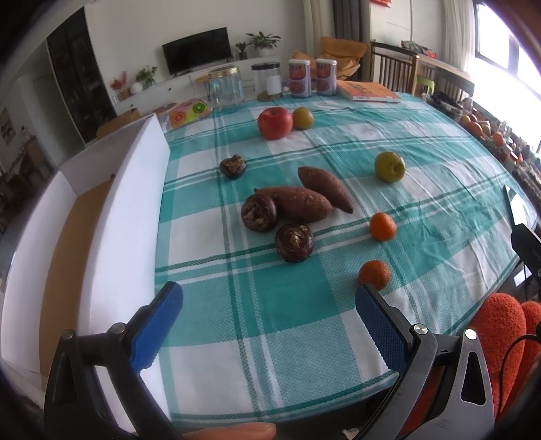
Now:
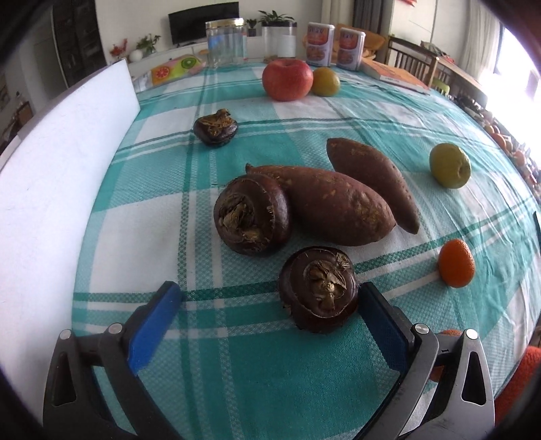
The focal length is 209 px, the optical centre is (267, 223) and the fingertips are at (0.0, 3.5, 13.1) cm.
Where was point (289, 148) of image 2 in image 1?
[278, 174]
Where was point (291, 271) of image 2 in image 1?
[279, 235]
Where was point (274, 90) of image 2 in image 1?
[266, 133]
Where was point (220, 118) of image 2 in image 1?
[235, 161]
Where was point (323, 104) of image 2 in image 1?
[301, 137]
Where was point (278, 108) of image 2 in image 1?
[271, 146]
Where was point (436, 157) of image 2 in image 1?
[377, 163]
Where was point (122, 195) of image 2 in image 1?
[180, 211]
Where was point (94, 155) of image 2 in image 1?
[153, 188]
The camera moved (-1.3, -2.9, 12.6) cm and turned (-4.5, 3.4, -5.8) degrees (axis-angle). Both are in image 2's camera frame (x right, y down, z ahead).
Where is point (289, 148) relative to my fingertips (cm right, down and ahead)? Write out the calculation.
Same point in image 1: (278, 174)
Lens distortion: too large to triangulate
Estimated depth ~ 18.1 cm
Right of the camera ~ 2.0 cm
Down from the camera ~ -6.9 cm
Offset = (right, down, depth) - fingertips = (2.0, -6.9, 18.1) - (0.0, 3.5, 13.1) = (2.0, -10.4, 5.0) cm
Between the fingers? no
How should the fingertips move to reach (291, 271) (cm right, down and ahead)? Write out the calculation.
Same point in image 1: (279, 235)
Lens distortion: small
Without the rotation = (279, 235) rotated by (4.5, -3.4, 5.8) degrees = (266, 219)
Disparity in y = 219 - 271 = -52 px
Pixels from centre = 219 - 223 = -4 px
Depth = (focal length * move down - pixels from centre * move ahead) / disparity = (209 * (-2.9) - (-4) * 12.6) / (-52) = (-606.1 - (-50.4)) / (-52) = -555.7 / (-52) = 10.7 cm
Right of the camera = (x - centre x) * depth / focal length = (291 - 267) * 10.7 / 209 = 1.2 cm
Down from the camera = (y - centre y) * depth / focal length = (271 - 223) * 10.7 / 209 = 2.5 cm
Offset = (right, down, depth) - fingertips = (1.2, 2.5, 10.7) - (0.0, 3.5, 13.1) = (1.2, -1.0, -2.4) cm
Between the fingers? maybe
